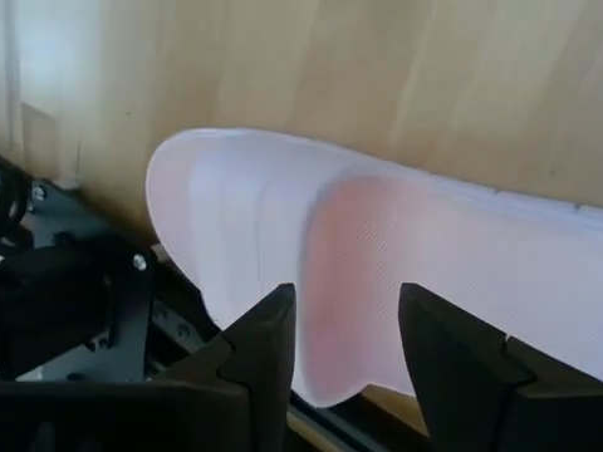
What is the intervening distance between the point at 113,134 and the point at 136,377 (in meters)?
0.162

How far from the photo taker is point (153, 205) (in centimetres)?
21.5

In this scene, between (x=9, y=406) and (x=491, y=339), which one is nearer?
(x=9, y=406)

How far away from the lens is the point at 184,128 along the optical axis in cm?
22.6

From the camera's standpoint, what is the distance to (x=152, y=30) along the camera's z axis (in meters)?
0.220

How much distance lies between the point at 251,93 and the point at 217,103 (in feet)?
0.073

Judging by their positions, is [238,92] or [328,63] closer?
[328,63]

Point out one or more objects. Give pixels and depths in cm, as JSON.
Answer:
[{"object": "slide", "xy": [498, 264], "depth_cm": 14.1}]

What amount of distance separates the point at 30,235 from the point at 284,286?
0.969 ft

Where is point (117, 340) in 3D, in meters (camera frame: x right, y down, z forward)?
(-0.124, 0.077, 0.271)

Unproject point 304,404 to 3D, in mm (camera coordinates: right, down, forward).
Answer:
(2, 90, 204)

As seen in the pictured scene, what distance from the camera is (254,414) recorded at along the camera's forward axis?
6.6cm

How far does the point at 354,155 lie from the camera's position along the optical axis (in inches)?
7.02

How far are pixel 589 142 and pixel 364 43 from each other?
0.090 metres

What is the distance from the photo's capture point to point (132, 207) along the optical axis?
10.44 inches

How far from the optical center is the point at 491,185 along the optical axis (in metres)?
0.155

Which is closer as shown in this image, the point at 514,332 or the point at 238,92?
the point at 514,332

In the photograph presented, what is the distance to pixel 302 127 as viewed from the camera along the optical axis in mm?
189
